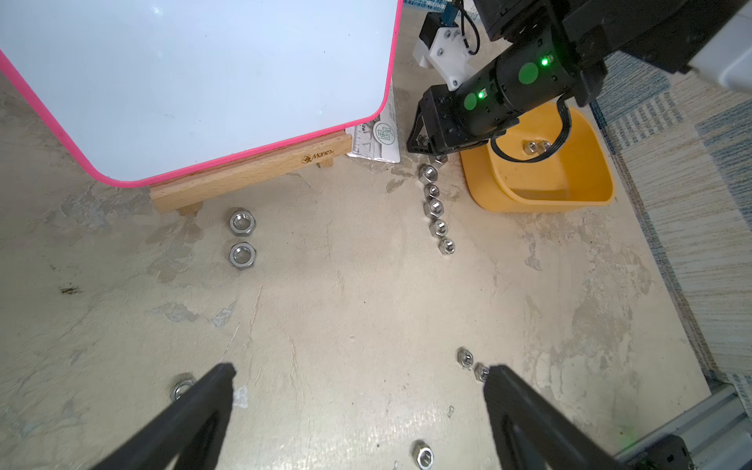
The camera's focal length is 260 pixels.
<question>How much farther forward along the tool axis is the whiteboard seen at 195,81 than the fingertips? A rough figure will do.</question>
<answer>15 cm</answer>
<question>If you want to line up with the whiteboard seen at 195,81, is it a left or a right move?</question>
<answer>left</answer>
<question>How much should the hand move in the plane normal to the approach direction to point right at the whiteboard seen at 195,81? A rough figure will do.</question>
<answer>left by 12 cm, then up by 9 cm</answer>
